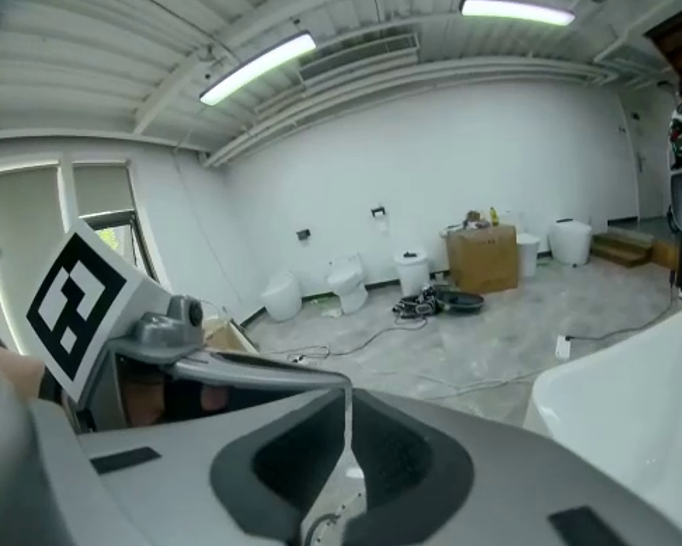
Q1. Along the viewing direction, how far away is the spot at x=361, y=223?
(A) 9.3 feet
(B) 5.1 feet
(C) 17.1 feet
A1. A

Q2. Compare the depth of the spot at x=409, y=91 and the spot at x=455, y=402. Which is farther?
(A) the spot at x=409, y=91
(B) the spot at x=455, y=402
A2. A

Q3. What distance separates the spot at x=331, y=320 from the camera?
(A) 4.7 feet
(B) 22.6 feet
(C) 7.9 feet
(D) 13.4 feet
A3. C

